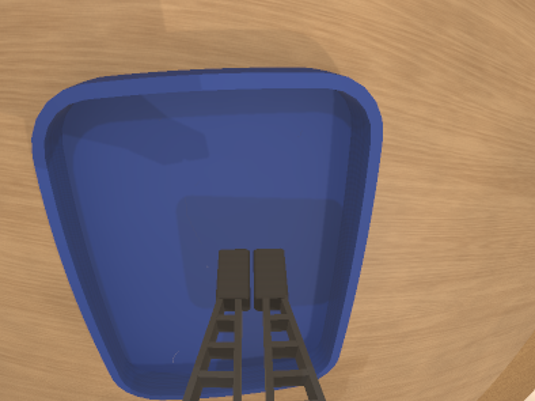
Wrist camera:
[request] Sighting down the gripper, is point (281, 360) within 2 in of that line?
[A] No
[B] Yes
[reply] A
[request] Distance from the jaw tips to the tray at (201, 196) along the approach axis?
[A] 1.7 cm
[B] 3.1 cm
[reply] B
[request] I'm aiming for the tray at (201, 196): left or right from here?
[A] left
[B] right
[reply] A
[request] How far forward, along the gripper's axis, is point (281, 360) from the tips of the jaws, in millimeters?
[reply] 8 mm
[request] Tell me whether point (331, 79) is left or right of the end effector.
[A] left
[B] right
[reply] B
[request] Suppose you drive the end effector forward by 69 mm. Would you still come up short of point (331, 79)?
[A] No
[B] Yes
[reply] A
